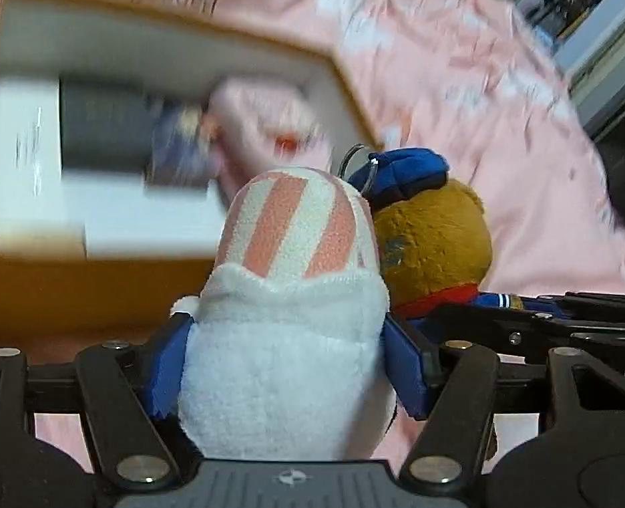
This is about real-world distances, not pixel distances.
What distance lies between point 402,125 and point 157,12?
1.017 ft

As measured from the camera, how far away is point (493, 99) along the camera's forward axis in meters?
0.76

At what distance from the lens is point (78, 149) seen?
12.88 inches

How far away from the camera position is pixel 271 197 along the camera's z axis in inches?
5.80

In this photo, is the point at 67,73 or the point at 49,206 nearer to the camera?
the point at 49,206

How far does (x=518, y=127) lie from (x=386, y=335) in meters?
0.59

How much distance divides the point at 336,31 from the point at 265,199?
20.86 inches

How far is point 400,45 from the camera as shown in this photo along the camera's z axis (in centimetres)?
74.6

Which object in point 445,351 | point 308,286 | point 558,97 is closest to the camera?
point 445,351

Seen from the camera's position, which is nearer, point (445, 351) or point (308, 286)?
point (445, 351)

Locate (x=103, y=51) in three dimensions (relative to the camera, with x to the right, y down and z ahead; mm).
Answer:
(-163, -156, 339)

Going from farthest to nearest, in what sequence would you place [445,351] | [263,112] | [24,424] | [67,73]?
[263,112]
[67,73]
[445,351]
[24,424]

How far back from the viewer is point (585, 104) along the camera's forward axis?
2.02 meters

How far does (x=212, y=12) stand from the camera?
1.717 feet

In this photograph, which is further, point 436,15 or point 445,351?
point 436,15

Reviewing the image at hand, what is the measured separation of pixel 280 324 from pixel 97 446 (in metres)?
0.07

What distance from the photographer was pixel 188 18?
0.34 m

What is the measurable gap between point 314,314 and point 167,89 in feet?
1.12

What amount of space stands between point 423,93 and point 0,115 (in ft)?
1.68

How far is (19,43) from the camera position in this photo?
11.75 inches

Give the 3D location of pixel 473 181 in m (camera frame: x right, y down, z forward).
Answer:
(0.153, -0.066, 0.451)

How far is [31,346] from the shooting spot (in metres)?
0.27

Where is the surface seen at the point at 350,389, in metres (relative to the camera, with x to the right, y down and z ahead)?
(0.010, 0.034, 0.122)
